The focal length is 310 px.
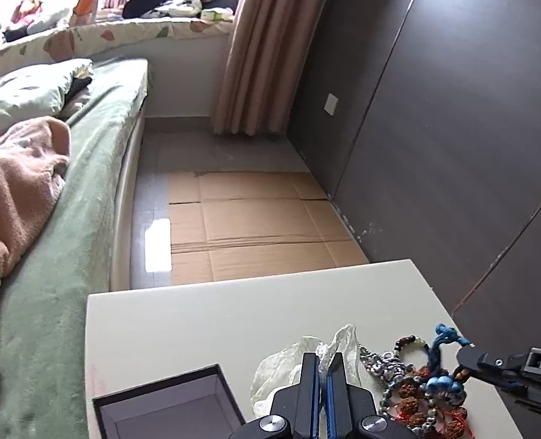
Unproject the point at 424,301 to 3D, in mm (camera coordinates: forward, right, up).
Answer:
(365, 202, -104)

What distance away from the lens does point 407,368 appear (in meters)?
0.28

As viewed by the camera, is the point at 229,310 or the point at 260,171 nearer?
the point at 229,310

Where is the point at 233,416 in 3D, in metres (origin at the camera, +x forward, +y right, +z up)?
(0.193, -0.032, -0.140)

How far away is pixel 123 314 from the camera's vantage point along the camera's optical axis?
0.29 m

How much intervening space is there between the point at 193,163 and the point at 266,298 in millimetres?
1195

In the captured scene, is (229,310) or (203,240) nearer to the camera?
(229,310)

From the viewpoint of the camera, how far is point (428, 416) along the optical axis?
0.701 ft

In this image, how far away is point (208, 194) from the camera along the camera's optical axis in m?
1.24

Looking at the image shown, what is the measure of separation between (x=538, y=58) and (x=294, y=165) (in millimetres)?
1210

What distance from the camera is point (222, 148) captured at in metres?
1.58

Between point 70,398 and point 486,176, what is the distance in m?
0.85

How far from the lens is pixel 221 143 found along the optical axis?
5.323ft

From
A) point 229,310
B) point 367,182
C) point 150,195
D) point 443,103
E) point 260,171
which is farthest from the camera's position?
point 260,171

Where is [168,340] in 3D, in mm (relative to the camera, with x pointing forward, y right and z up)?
(275, -102, -111)

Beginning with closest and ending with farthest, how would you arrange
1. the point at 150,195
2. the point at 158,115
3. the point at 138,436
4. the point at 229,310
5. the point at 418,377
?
the point at 138,436, the point at 418,377, the point at 229,310, the point at 150,195, the point at 158,115

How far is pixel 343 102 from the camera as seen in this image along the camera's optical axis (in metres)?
1.24

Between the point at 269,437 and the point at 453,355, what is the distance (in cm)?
33.7

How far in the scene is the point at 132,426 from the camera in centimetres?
19.6

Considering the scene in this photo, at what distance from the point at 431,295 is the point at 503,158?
1.480ft

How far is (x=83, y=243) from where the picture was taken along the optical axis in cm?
36.3

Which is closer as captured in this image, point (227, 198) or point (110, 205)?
point (110, 205)
